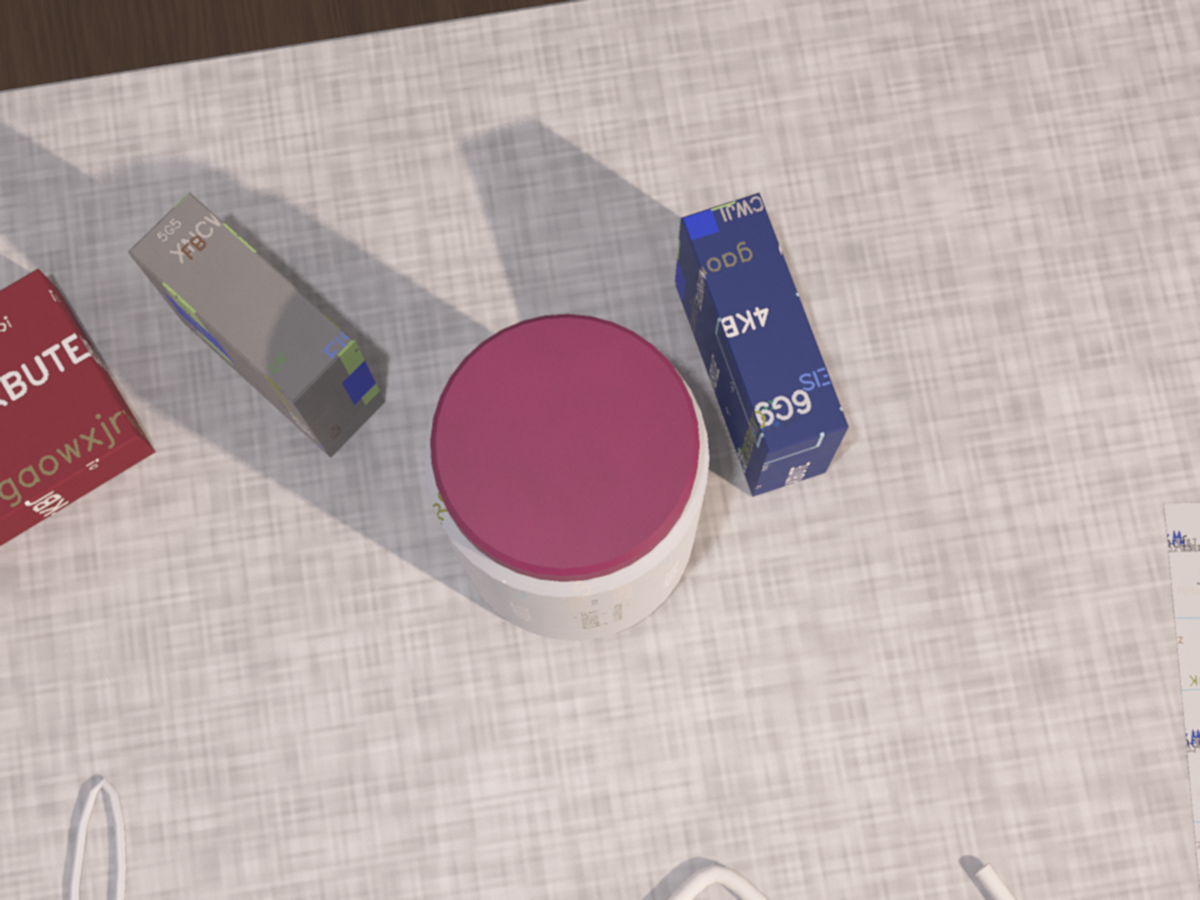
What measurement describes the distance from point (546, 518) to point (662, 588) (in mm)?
93

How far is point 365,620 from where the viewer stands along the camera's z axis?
65.7cm

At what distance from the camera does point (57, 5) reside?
170.0cm

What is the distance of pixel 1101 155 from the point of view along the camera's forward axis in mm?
697

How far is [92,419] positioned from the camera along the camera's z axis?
64.9 cm

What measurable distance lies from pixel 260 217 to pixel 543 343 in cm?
19.6

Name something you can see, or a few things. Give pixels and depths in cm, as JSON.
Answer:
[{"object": "jar", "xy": [568, 474], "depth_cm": 53.7}]

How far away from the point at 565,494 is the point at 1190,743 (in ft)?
0.87

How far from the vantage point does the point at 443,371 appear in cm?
67.9

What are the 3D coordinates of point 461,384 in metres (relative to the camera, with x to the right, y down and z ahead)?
(-0.042, -0.020, 0.544)

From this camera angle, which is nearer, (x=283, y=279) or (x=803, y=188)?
(x=283, y=279)

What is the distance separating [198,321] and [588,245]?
0.16 m

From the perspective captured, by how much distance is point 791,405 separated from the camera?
1.969 feet

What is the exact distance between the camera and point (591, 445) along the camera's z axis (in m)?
0.54

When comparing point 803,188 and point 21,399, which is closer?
point 21,399

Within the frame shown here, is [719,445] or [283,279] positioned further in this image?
[719,445]

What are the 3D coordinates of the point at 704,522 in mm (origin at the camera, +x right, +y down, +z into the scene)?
(39, 27, 664)

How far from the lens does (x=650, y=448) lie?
539mm
